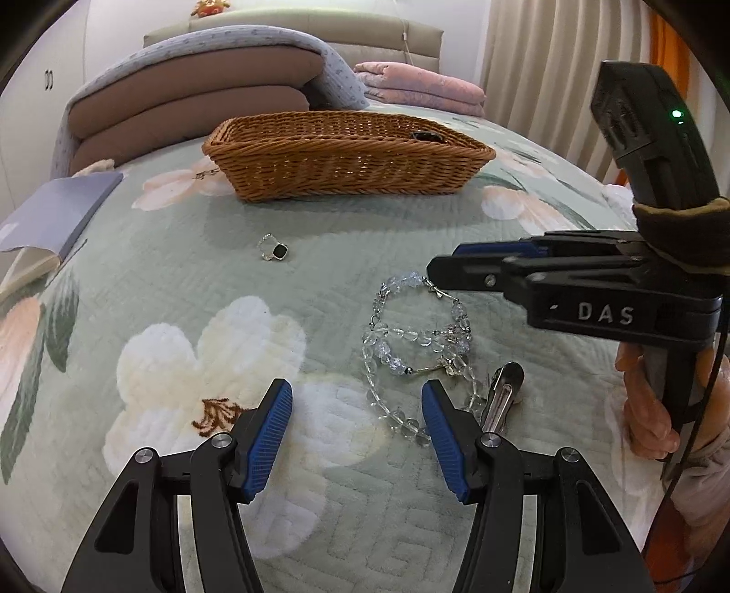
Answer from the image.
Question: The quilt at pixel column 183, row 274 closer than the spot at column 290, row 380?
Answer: no

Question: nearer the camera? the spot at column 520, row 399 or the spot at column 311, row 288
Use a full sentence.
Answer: Of the spot at column 520, row 399 and the spot at column 311, row 288, nearest the camera position is the spot at column 520, row 399.

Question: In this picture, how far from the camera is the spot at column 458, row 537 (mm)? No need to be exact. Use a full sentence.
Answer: The spot at column 458, row 537 is at a depth of 82 mm.

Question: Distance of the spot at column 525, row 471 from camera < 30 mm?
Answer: no

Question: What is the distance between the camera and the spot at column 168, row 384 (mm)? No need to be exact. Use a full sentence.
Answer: In this image, the depth of the spot at column 168, row 384 is roughly 115 mm.

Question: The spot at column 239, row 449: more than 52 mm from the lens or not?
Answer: yes

